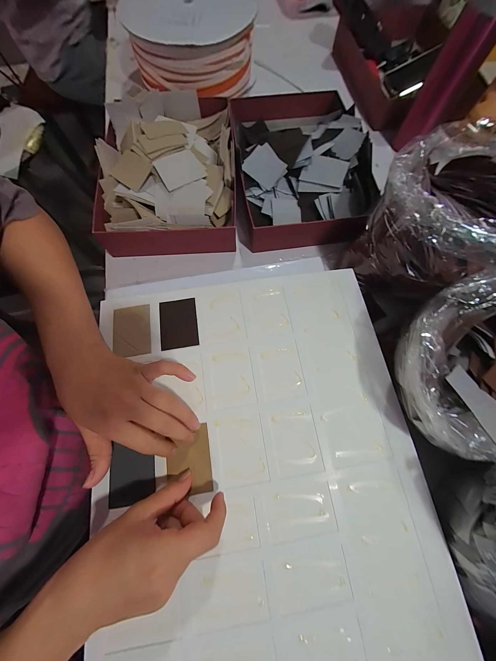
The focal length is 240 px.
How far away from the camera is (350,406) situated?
0.932 feet

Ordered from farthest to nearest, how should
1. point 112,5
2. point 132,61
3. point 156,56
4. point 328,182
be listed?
point 112,5 > point 132,61 > point 156,56 > point 328,182

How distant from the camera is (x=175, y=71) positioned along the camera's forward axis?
46.1 centimetres

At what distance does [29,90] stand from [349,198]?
1.433 metres

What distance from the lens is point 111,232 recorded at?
0.355 m

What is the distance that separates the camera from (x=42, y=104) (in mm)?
1015

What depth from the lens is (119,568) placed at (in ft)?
0.582

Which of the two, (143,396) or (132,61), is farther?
(132,61)

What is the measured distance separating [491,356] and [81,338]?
41.1 cm

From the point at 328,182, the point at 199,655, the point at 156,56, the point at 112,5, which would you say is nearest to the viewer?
the point at 199,655

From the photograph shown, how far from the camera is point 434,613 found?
0.228 metres

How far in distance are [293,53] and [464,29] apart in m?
0.404

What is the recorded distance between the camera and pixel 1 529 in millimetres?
185

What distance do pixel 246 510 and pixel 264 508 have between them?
0.060ft

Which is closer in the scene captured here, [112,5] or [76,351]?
[76,351]

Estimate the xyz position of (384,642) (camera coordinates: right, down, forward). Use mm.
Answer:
(124, 283, 221)

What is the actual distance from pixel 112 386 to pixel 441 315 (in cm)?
32.8

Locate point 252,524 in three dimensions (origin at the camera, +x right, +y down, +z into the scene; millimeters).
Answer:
(5, 196, 246)

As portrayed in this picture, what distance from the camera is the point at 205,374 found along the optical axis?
0.296m

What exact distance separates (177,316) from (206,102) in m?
0.418

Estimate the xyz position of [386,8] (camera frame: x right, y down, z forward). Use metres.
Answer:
(0.302, -0.701, 0.531)

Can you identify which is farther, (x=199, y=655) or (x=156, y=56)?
(x=156, y=56)

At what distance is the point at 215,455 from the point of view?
0.269 m
